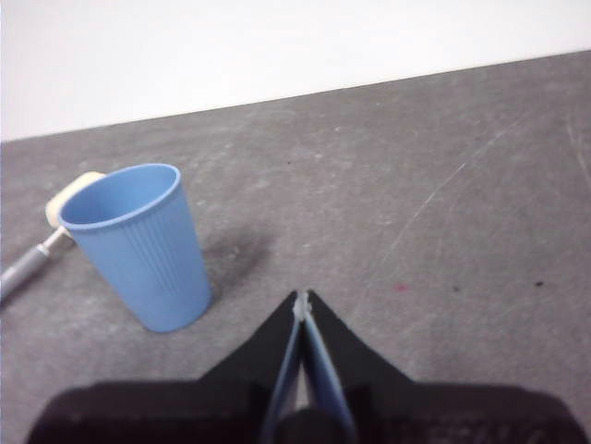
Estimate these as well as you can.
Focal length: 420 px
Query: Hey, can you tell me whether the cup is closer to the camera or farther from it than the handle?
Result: closer
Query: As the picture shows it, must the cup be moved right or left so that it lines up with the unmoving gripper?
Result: right
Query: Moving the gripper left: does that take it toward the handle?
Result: Yes
